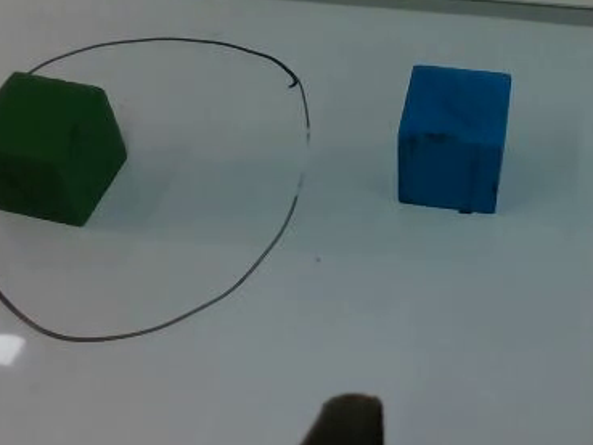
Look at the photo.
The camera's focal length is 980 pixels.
What's the solid bright blue cube seen at (452, 130)'s width?
Answer: Roughly 4.9 cm
What's the length of the vector from the green cube seen at (45, 148) to the solid bright blue cube seen at (452, 130)?
Answer: Roughly 18.6 cm
How far back from the lens is the solid bright blue cube seen at (452, 130)?
Answer: Roughly 45.5 cm
